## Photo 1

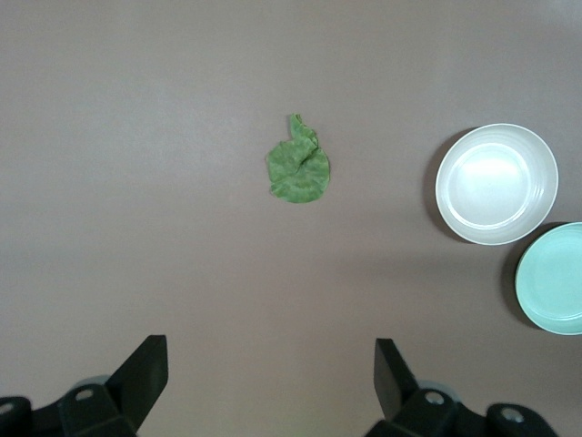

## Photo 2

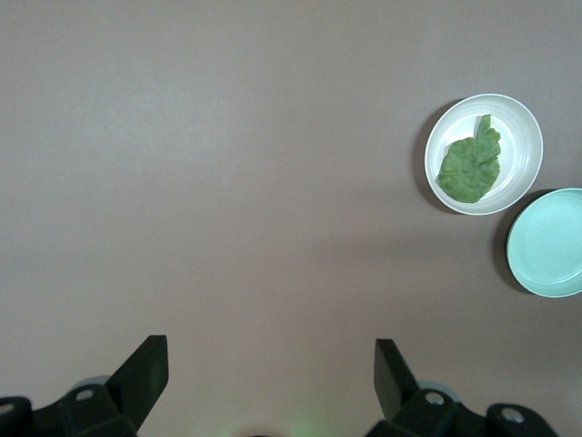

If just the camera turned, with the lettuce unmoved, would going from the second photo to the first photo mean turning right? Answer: Yes
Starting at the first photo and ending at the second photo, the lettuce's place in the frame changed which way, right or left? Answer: Right
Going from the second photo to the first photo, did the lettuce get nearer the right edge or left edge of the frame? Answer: Left edge
